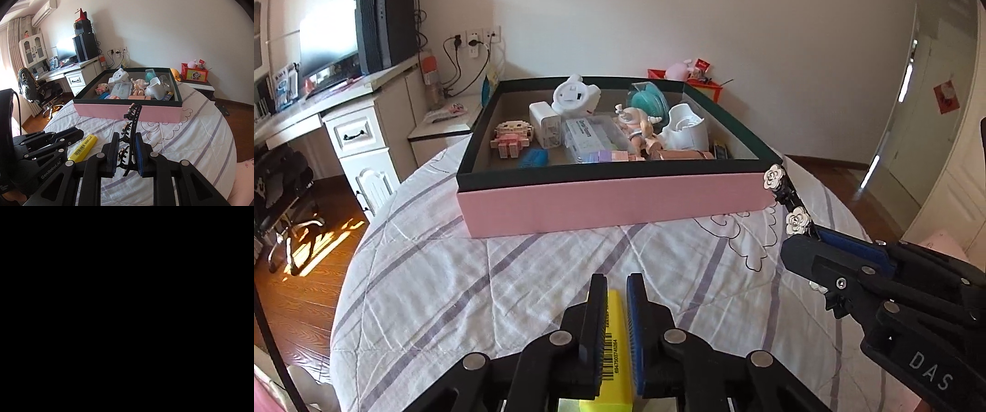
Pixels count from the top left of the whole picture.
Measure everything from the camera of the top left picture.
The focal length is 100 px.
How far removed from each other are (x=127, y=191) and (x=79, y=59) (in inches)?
55.23

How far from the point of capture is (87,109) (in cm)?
26.1

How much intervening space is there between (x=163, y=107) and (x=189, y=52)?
130.4 cm

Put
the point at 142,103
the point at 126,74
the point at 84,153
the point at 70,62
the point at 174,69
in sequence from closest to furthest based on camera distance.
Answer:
the point at 84,153 → the point at 142,103 → the point at 126,74 → the point at 174,69 → the point at 70,62

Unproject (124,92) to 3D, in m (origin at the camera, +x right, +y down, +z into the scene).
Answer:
(-0.006, -0.030, 0.291)

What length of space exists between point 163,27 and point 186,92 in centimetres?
114.5

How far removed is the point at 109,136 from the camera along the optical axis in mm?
214

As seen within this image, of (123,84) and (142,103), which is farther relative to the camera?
(123,84)

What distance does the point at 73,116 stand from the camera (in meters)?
0.286

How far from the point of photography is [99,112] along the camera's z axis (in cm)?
25.6

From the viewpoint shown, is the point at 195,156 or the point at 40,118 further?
the point at 40,118

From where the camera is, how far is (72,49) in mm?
1272

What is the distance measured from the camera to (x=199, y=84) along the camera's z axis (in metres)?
0.966

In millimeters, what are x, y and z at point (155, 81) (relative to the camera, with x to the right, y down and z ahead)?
(82, -65, 293)

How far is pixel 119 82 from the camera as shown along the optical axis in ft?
1.110

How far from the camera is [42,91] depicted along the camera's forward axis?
126.9cm
